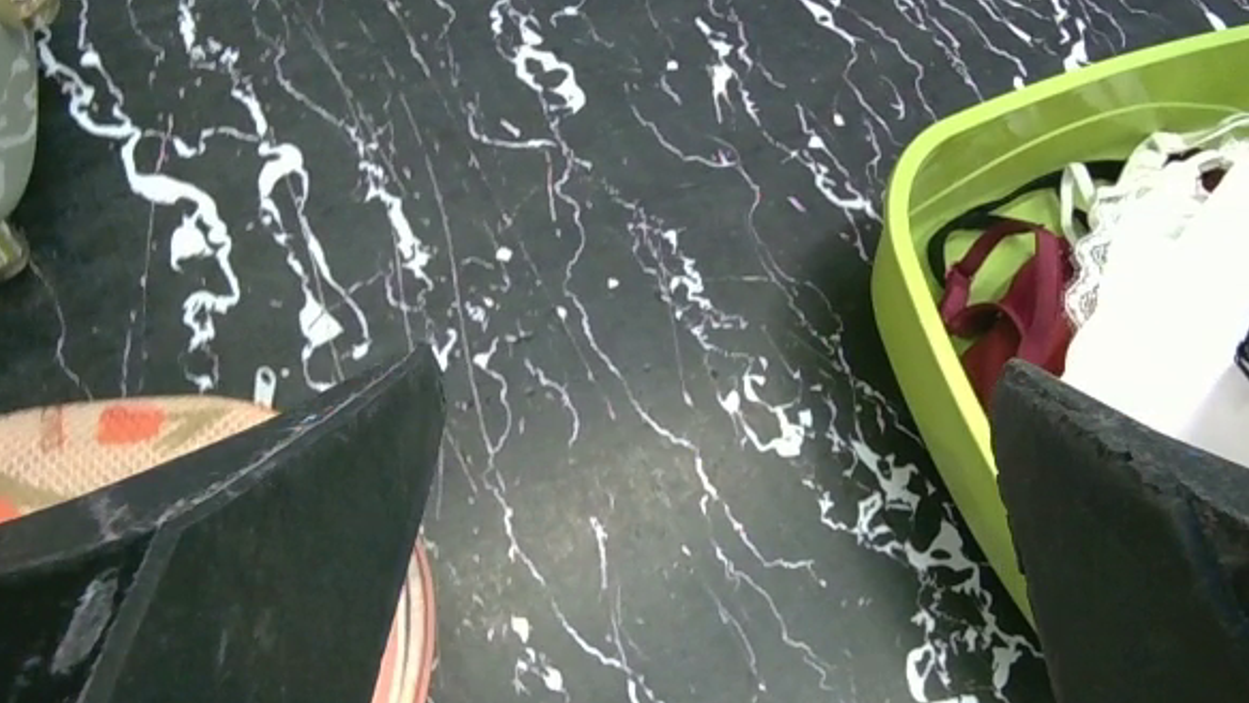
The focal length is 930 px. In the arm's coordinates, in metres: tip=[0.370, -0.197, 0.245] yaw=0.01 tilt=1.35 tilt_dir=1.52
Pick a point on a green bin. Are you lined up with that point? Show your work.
Green bin: at (1083, 116)
Going straight down, the gripper lands at: (543, 585)
Error right in the picture ≈ 0.234 m
Error up in the picture ≈ 0.223 m
Picture right, in the arm's axes = (cos(yaw), sin(yaw)) = (cos(0.01), sin(0.01)) = (1.000, 0.010)
Picture up, in the arm's axes = (-sin(yaw), cos(yaw)) = (-0.010, 1.000)
Move = error right × picture right + error up × picture up = 0.234 × (1.000, 0.010) + 0.223 × (-0.010, 1.000) = (0.232, 0.225) m
Target = tip + move = (0.370, -0.197) + (0.232, 0.225) = (0.602, 0.028) m
Distance to move = √(0.232² + 0.225²) = 0.323 m
Lined up (within 0.02 m)? 0.323 ≥ 0.02, so no
